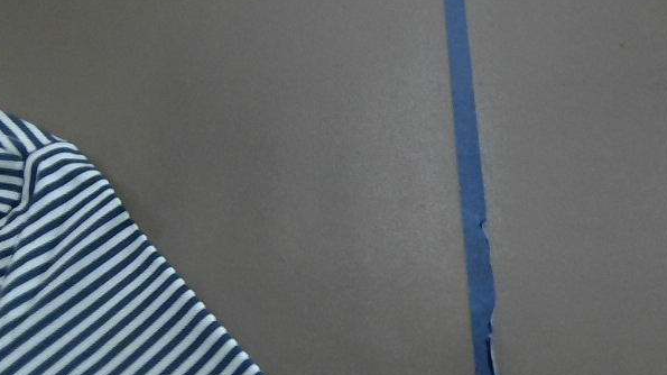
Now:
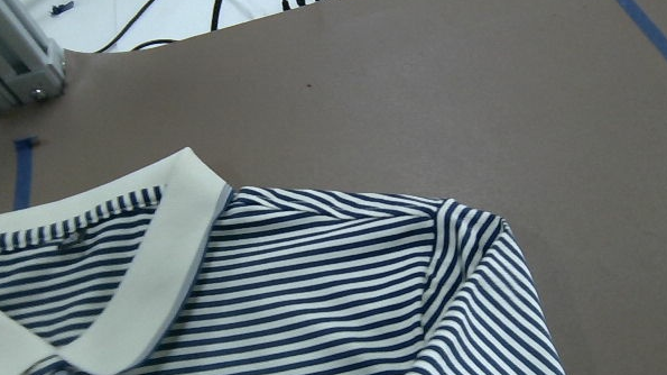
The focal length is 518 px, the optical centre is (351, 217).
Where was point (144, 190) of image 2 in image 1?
out of view
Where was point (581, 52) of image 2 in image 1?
[358, 13]
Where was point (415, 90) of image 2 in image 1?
[143, 2]
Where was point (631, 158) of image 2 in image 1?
[326, 161]
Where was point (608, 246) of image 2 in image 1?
[226, 259]
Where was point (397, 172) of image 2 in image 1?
[57, 95]
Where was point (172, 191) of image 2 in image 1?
out of view
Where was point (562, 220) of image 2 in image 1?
[197, 211]
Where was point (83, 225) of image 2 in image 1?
out of view
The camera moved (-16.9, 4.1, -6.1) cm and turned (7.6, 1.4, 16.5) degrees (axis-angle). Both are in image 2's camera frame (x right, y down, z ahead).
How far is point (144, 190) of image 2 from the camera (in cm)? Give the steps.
Match in image 1: out of view, so can't triangulate
Depth by eye ≈ 28.9 cm
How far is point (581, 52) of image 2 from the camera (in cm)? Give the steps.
Match in image 1: (358, 13)
Lens distortion: small
With the camera's turn undone = (358, 13) rotated by (-7.6, -1.4, -16.5) degrees = (299, 96)
Parallax in x = 299 - 581 = -282 px
Pixels from centre = 299 - 351 = -52 px
Depth = (focal length × move right - pixels from centre × move ahead) / parallax = (518 × (-16.9) - (-52) × (-6.1)) / (-282) = (-8754.2 - 317.2) / (-282) = -9071.4 / (-282) = 32.2 cm
